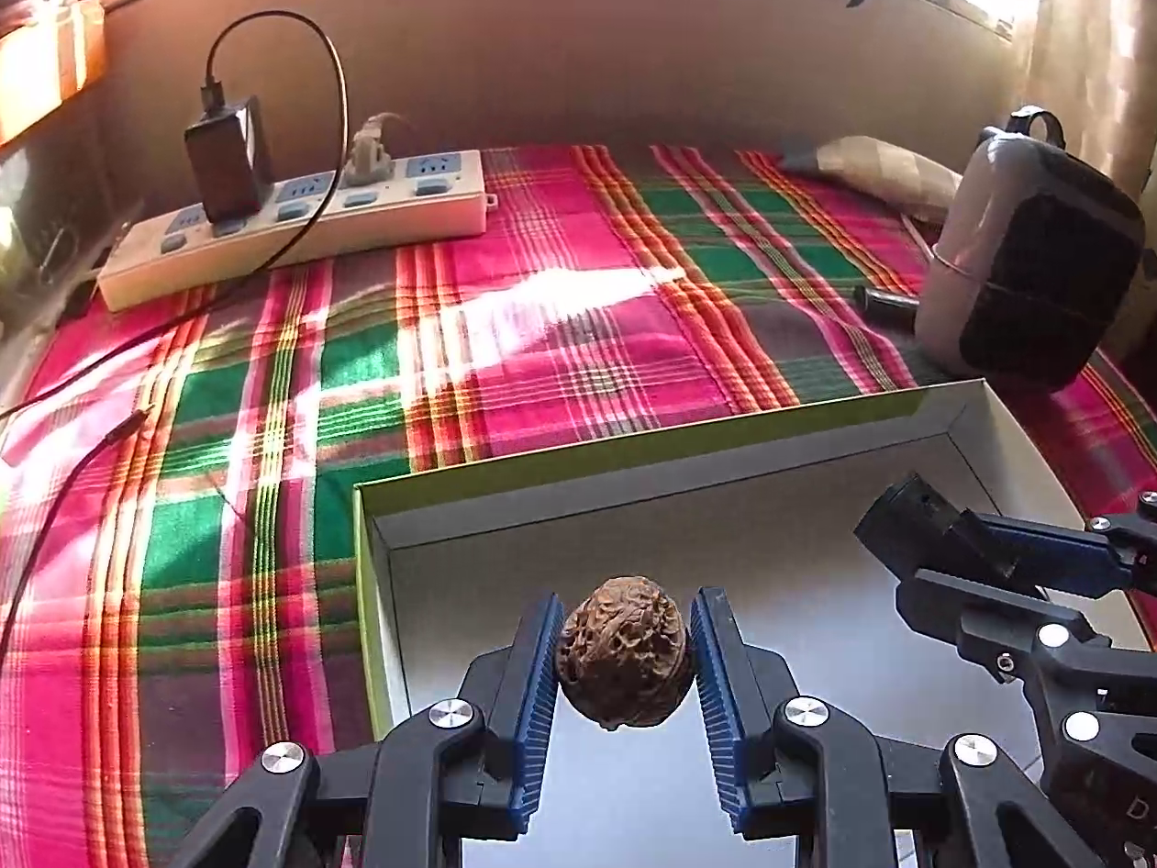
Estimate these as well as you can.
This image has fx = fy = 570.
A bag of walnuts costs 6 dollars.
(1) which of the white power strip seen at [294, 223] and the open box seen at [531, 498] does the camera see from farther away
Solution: the white power strip
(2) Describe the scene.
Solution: A robot gripper with blue ridged pads holds a walnut over a shallow open box. The box rests on a bright plaid cloth, with a white power strip behind it. Another black gripper reaches in from the right, and sunlight falls across the cloth.
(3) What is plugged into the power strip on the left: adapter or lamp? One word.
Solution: Adapter
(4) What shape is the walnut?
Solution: Roughly round
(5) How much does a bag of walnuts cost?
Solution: A bag of walnuts costs 6 dollars.
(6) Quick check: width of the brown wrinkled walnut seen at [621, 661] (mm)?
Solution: 28 millimetres
